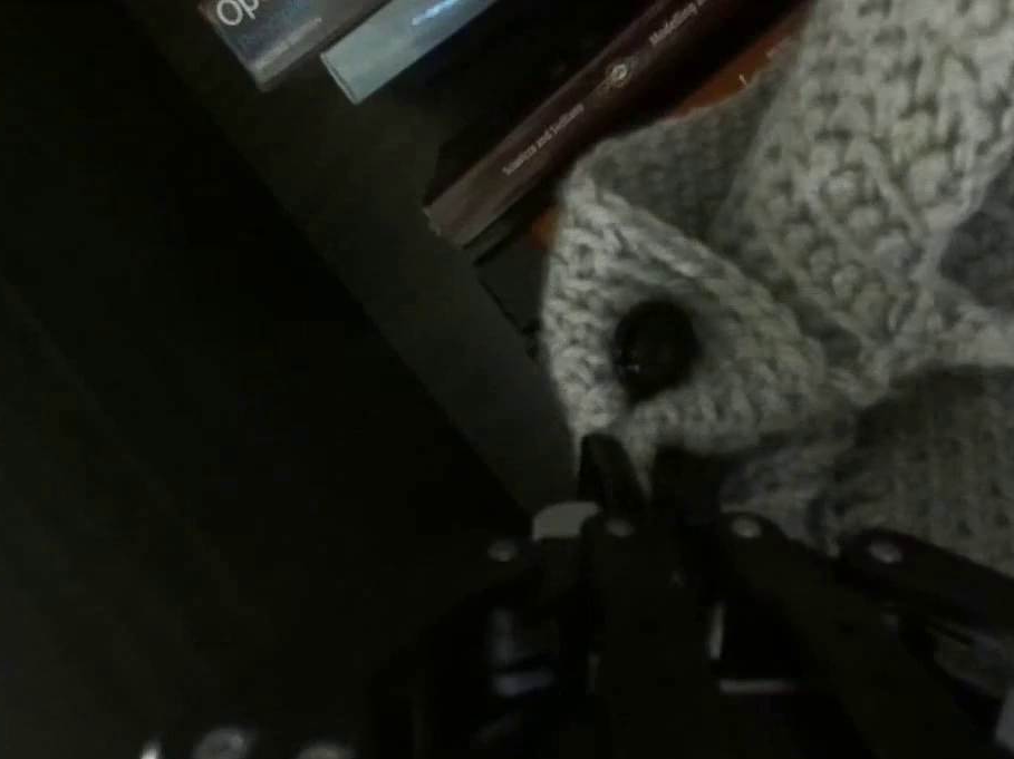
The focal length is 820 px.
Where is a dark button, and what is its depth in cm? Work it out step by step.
Position in the image: (653, 343)
Edge pixels: (615, 365), (693, 327)
Size in the image = sqrt((693 - 615)**2 + (365 - 327)**2) = 87 px
Actual size ~ 1.6 cm
Distance = focal length * actual size / size in the image = 820 * 1.6 / 87 = 15.1 cm
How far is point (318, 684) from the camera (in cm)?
9.1
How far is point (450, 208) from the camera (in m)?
0.309
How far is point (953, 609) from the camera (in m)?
0.108
